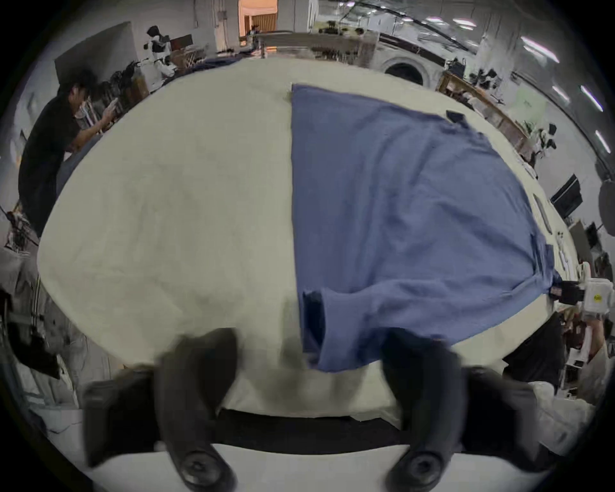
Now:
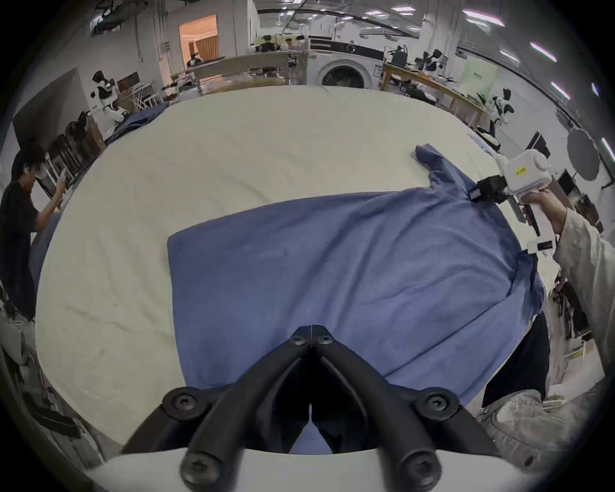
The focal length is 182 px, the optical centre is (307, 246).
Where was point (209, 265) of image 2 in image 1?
[334, 150]
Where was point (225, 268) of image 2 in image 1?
[349, 155]
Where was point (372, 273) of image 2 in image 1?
[456, 198]
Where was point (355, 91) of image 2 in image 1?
[419, 86]
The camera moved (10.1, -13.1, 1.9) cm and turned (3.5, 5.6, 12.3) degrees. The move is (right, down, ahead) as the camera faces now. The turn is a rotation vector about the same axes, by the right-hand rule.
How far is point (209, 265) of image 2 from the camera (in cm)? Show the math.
Same point in image 1: (334, 150)
Lens distortion: too large to triangulate
Depth by eye ≈ 19.2 cm
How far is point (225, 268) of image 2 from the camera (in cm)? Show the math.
Same point in image 1: (349, 155)
Lens distortion: too large to triangulate
Depth by eye ≈ 19.3 cm
